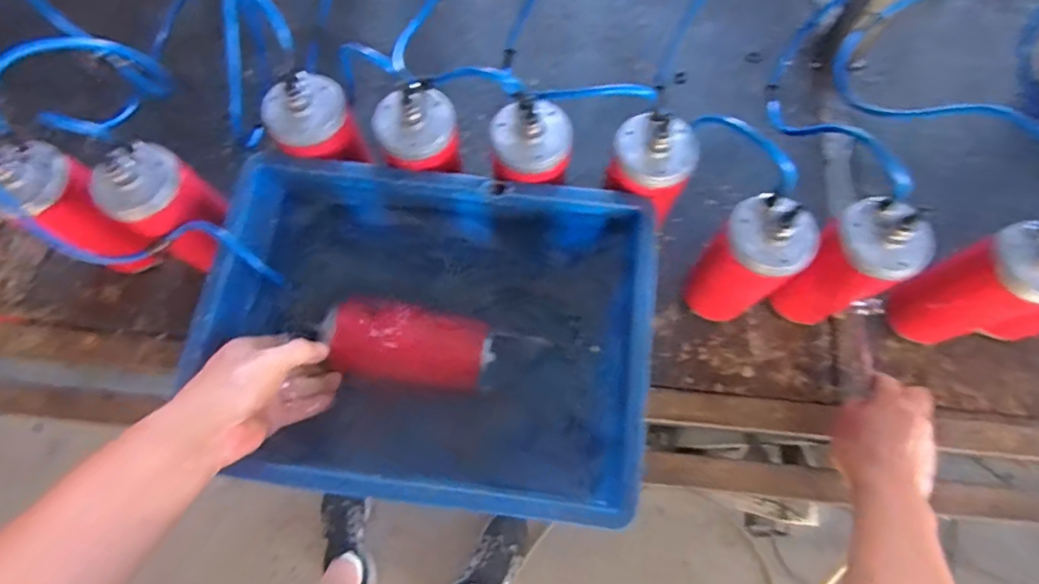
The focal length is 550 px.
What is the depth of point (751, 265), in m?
0.519
